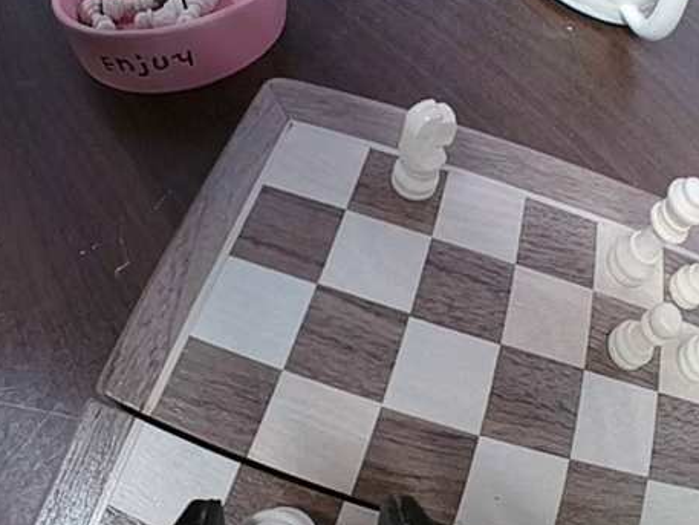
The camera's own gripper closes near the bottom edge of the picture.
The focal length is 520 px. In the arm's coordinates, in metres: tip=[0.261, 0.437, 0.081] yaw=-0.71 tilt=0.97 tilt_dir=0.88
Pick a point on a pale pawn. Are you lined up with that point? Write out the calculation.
Pale pawn: at (633, 256)
Where the gripper would land if lowered vertically: (302, 523)
Gap right in the image: about 0.113 m
Gap up in the image: about 0.073 m
Image right, in the arm's axes = (cos(yaw), sin(yaw)) = (cos(-0.71), sin(-0.71)) = (0.758, -0.652)
Image up, in the arm's axes = (-sin(yaw), cos(yaw)) = (0.652, 0.758)
Move = gap right * image right + gap up * image up = 0.113 * (0.758, -0.652) + 0.073 * (0.652, 0.758) = (0.133, -0.018) m
New position = tip + move = (0.261, 0.437) + (0.133, -0.018) = (0.394, 0.419) m
Distance to move = sqrt(0.133^2 + (-0.018)^2) = 0.134 m
Lined up (within 0.02 m)? 0.134 >= 0.02, so no
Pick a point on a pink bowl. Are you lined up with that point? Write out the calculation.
Pink bowl: at (191, 54)
Where the gripper would land if lowered vertically: (302, 523)
Gap right in the image: about -0.048 m
Gap up in the image: about 0.189 m
Image right, in the arm's axes = (cos(yaw), sin(yaw)) = (cos(-0.71), sin(-0.71)) = (0.758, -0.652)
Image up, in the arm's axes = (-sin(yaw), cos(yaw)) = (0.652, 0.758)
Move = gap right * image right + gap up * image up = -0.048 * (0.758, -0.652) + 0.189 * (0.652, 0.758) = (0.087, 0.175) m
New position = tip + move = (0.261, 0.437) + (0.087, 0.175) = (0.348, 0.612) m
Distance to move = sqrt(0.087^2 + 0.175^2) = 0.195 m
Lined up (within 0.02 m)? 0.195 >= 0.02, so no
